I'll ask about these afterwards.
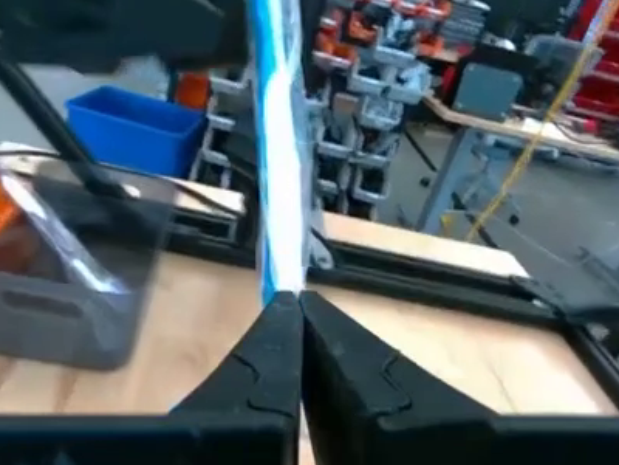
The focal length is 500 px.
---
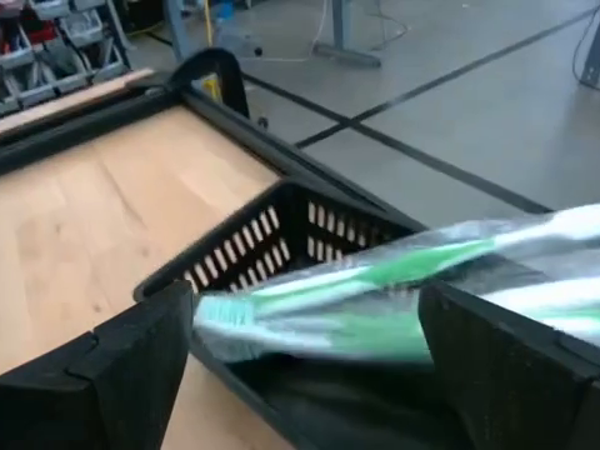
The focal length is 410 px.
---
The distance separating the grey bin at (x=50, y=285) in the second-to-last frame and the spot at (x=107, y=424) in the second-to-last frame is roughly 0.32 metres.
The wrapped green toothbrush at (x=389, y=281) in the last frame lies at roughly 0.17 metres from the camera.
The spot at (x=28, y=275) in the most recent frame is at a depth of 0.28 metres.
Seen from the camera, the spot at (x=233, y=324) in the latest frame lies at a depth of 0.17 metres.
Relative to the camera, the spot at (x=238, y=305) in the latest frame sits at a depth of 0.18 metres.
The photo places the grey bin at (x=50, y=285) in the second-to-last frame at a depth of 0.31 metres.
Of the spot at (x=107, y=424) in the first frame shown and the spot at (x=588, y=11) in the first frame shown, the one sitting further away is the spot at (x=588, y=11) in the first frame shown.
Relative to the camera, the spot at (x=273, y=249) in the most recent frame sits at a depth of 0.24 metres.
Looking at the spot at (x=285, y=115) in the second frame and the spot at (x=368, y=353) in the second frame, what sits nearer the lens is the spot at (x=368, y=353) in the second frame.
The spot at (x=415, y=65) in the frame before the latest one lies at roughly 2.06 metres from the camera.
